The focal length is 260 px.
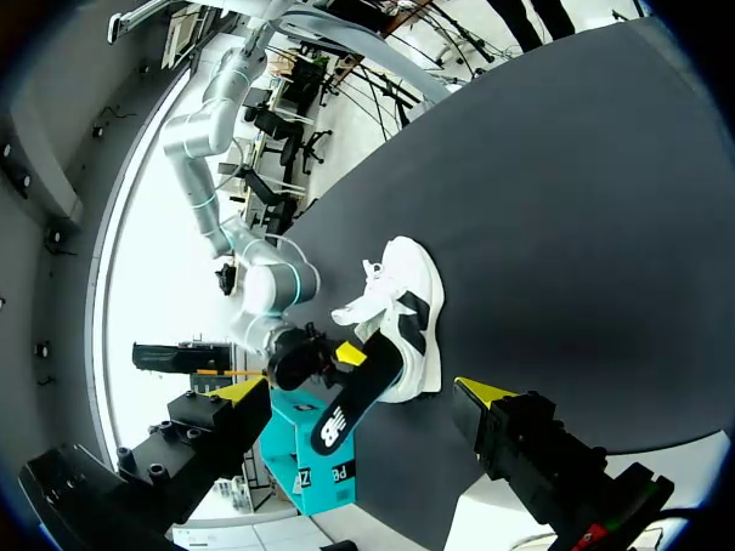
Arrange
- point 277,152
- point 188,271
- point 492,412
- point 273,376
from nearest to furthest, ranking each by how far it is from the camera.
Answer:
point 492,412, point 273,376, point 188,271, point 277,152

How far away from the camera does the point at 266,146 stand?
3383mm

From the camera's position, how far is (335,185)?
0.811m

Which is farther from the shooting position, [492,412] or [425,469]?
[425,469]

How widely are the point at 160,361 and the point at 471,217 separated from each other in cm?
246.3

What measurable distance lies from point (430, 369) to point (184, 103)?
5.069 metres

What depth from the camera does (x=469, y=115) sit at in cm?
40.6

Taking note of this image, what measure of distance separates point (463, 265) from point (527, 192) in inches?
6.30

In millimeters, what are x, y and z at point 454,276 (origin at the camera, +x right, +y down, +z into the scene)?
(146, 0, 411)

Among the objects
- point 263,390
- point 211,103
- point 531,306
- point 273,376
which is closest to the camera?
point 263,390

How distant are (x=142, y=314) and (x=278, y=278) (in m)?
3.109

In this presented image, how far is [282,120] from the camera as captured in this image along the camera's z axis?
2.607m

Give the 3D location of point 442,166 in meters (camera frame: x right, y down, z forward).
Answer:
(0.147, -0.213, 0.456)

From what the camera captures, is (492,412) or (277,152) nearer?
(492,412)

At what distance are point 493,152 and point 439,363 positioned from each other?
0.374 meters

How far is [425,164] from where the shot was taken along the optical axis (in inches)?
19.41

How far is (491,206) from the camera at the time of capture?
36.7cm

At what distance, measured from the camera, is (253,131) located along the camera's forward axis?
347.9 cm

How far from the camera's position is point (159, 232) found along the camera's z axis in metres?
2.506

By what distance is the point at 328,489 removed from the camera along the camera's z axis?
18.55 inches

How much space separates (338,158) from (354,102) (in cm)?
75.8

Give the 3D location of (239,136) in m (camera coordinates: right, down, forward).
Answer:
(-2.110, -2.356, 3.456)

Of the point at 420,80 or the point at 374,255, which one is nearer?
the point at 374,255
